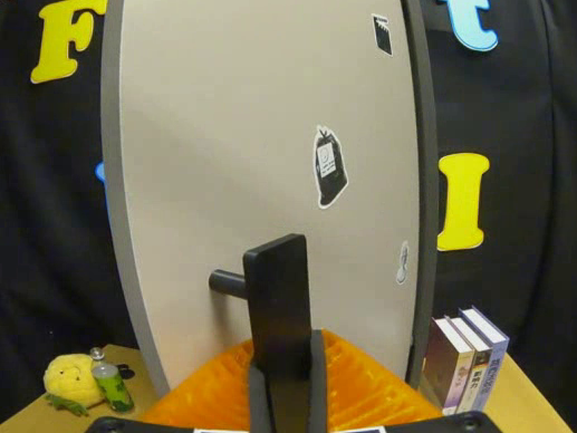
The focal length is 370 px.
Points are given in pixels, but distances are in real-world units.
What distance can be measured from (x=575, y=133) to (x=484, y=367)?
799mm

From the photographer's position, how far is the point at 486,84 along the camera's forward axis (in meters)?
0.838

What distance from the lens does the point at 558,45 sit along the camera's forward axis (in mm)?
762

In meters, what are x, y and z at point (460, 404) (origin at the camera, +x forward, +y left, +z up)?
(0.537, -0.309, -0.409)

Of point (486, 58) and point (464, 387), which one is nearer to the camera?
point (464, 387)

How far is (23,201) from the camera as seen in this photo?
833 millimetres

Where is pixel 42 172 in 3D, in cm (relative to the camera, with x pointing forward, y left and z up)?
(83.3, 67.2, 11.8)

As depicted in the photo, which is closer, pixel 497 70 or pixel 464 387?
pixel 464 387

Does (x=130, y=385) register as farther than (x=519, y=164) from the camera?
No

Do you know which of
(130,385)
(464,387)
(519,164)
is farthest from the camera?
(519,164)

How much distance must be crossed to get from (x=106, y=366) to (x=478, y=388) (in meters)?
0.689

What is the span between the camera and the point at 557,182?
886mm

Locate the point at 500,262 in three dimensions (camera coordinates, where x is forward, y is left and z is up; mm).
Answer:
(961, -630, -175)

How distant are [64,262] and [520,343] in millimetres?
1480

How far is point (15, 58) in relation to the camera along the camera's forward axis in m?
0.767

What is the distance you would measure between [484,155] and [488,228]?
0.777 ft

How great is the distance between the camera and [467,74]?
83.2 centimetres

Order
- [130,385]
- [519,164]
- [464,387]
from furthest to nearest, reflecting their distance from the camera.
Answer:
[519,164], [130,385], [464,387]

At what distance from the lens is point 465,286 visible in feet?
3.201

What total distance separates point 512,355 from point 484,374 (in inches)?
29.64

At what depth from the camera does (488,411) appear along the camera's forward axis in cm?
55.0

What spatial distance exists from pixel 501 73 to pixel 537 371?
1.127 metres

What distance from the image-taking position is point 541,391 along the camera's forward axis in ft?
2.970
